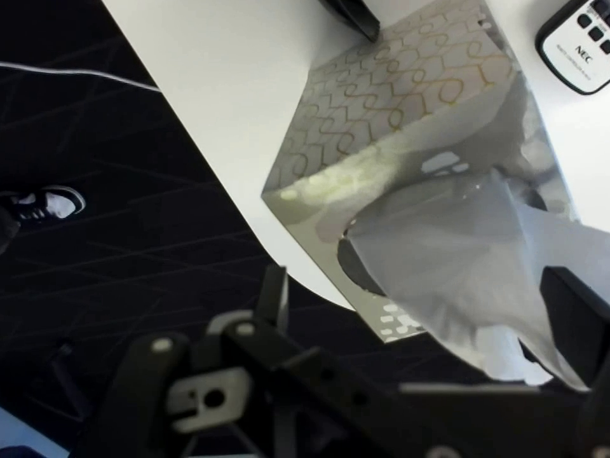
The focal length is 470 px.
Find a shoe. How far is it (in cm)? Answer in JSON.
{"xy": [56, 202], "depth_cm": 138.6}
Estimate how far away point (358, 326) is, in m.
1.710
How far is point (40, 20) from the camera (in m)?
1.084
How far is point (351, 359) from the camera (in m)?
1.852
